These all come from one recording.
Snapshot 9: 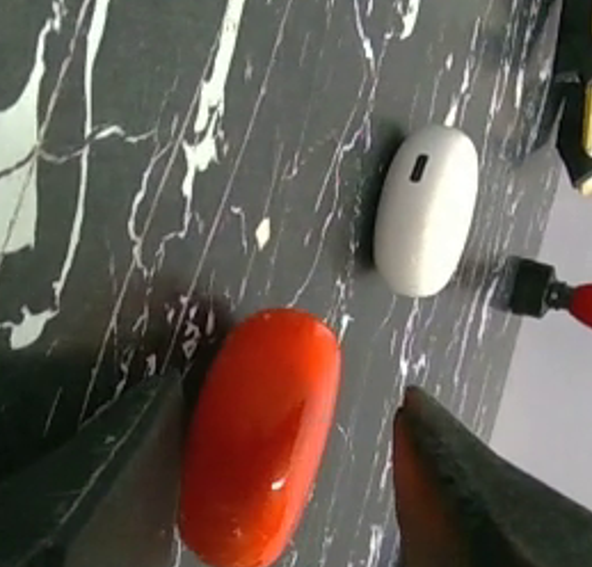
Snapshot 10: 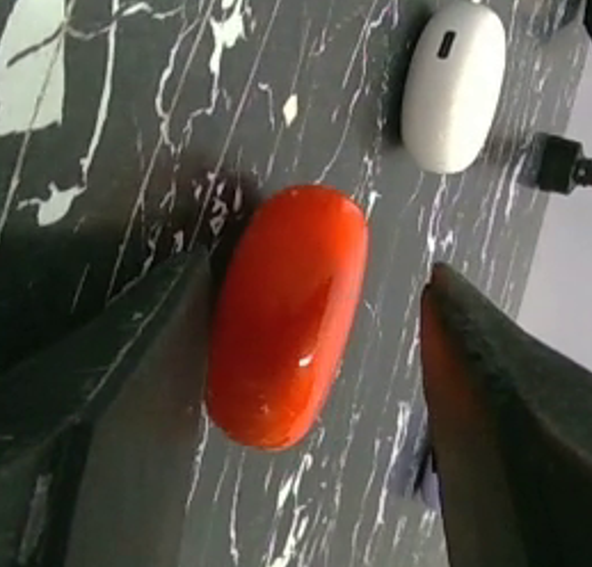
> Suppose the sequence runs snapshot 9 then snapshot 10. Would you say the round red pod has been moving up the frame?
yes
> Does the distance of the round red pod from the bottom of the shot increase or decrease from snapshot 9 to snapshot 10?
increase
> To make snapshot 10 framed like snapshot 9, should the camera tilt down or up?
up
